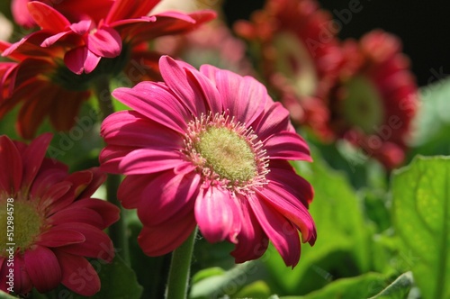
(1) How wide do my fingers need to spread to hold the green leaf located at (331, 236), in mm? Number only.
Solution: 58
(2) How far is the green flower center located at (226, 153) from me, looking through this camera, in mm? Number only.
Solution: 363
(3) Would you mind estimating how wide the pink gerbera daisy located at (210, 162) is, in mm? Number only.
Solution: 86
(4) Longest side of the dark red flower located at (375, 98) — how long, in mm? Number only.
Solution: 87
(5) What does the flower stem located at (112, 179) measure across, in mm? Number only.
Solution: 5
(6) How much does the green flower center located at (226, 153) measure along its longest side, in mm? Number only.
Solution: 35
